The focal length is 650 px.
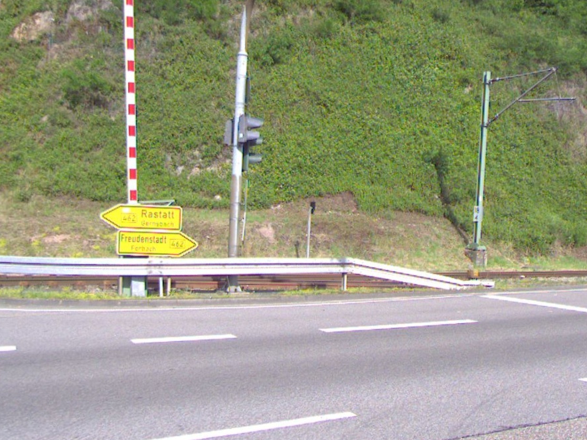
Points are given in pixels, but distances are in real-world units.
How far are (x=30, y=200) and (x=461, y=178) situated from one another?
19157 millimetres

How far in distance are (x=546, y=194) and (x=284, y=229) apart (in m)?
15.6

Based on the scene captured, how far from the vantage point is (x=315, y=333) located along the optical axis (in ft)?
29.0

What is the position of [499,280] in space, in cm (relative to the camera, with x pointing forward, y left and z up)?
(1797, -571, -161)

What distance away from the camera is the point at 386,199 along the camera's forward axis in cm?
2913

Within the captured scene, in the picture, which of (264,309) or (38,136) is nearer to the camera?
(264,309)

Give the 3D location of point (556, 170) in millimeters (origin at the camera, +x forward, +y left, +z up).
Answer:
(35292, -14323, 2589)

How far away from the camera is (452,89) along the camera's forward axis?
3654 cm

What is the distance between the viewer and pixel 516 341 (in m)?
8.64

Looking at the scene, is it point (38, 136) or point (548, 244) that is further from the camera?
point (548, 244)

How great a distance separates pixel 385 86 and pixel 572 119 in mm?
12063

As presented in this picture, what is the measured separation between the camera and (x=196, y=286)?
43.4 ft

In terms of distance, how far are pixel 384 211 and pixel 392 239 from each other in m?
2.27

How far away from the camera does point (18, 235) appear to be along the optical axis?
21.3m

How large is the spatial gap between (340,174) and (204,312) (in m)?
20.1

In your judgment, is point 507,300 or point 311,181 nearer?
point 507,300

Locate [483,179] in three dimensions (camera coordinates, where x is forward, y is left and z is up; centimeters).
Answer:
(3216, -939, 193)

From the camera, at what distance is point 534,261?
28.0 m

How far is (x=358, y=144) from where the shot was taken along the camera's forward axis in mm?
31588

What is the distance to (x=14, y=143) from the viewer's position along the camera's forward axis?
86.7 feet

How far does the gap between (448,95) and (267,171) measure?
12423 mm

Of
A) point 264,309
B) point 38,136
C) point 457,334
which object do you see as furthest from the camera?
point 38,136

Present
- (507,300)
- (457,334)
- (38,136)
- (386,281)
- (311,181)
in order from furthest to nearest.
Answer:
1. (311,181)
2. (38,136)
3. (386,281)
4. (507,300)
5. (457,334)
